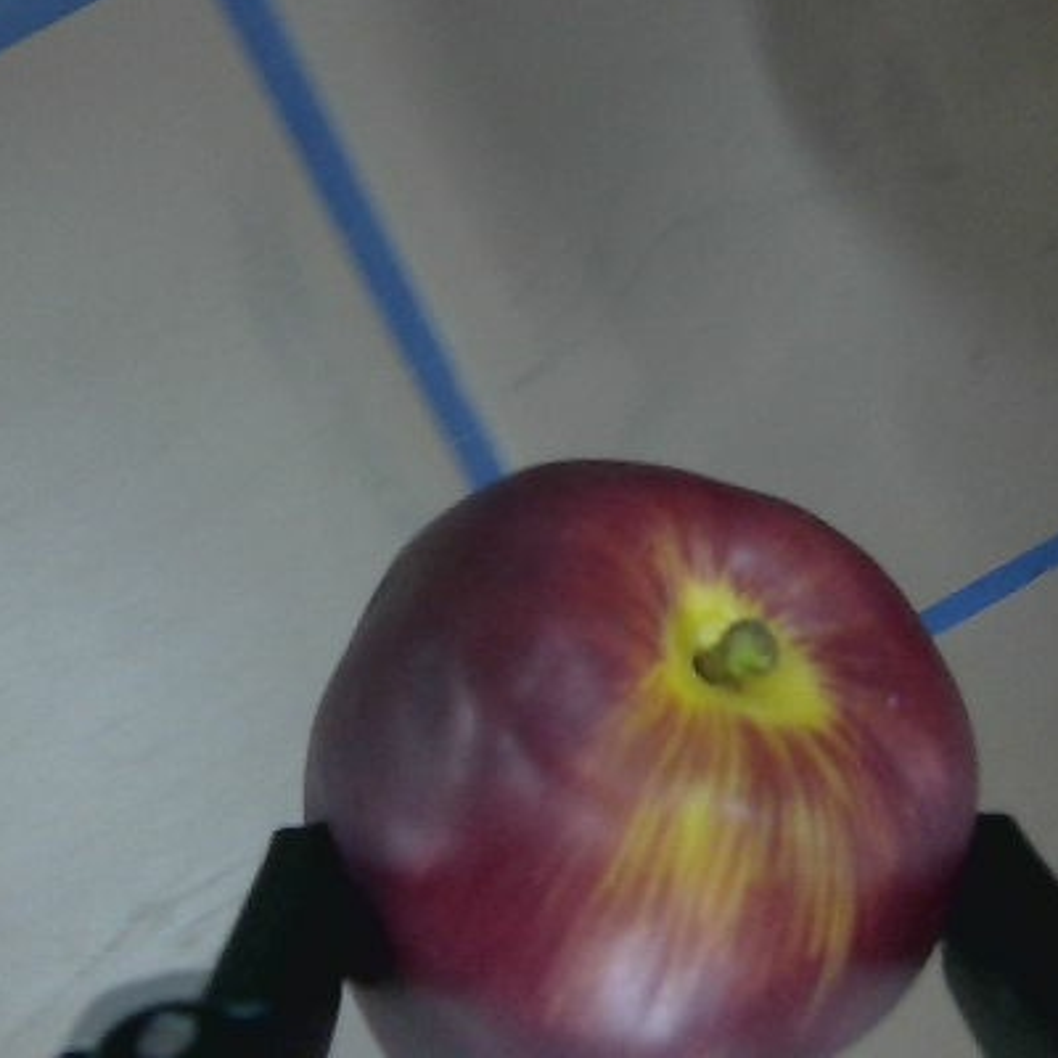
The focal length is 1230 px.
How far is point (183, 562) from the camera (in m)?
0.285
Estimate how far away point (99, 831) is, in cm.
30.1
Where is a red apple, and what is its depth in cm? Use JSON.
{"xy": [641, 765], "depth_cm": 12.2}
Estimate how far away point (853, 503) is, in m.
0.321
